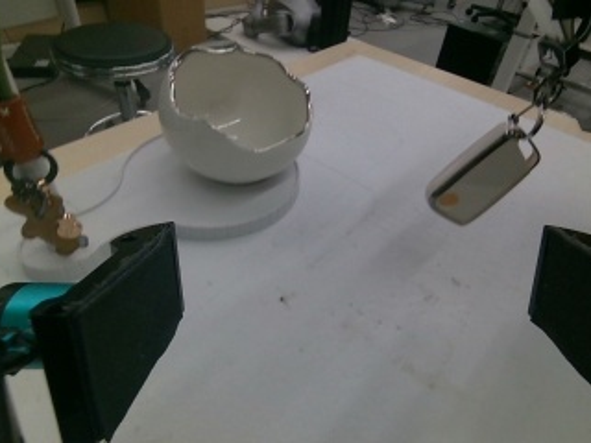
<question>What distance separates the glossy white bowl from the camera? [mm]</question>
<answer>401</answer>
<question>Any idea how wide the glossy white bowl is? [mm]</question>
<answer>122</answer>
